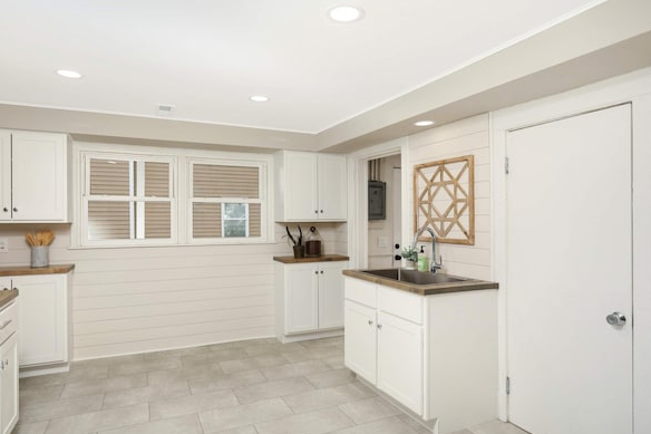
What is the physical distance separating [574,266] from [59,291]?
13.1 ft

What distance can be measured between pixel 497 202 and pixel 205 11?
218cm

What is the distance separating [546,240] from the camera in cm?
269

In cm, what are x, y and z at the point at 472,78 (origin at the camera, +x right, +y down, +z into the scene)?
(90, -85, 266)

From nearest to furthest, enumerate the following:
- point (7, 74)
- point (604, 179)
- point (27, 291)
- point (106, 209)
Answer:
point (604, 179), point (7, 74), point (27, 291), point (106, 209)

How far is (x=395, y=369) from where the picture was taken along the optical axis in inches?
120

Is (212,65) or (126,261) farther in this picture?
(126,261)

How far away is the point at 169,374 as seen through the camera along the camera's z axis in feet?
12.5

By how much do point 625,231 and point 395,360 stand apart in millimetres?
1625

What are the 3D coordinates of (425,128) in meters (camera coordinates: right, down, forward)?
(0.84, -0.74, 3.64)

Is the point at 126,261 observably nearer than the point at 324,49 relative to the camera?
No

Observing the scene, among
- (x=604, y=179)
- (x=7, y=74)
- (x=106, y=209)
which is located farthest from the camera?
(x=106, y=209)

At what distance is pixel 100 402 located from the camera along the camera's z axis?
127 inches

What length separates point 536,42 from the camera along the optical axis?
7.37 feet

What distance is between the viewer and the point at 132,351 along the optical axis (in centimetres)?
439

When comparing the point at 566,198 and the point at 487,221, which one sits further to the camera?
the point at 487,221

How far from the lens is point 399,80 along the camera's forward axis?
305 centimetres

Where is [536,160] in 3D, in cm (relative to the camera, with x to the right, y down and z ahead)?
(133, -36, 273)

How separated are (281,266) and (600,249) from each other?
3.20 metres

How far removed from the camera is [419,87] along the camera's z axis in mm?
3136

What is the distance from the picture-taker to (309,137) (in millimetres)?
4851

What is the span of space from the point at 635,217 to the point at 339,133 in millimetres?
2729

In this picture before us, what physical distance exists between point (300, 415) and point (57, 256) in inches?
112
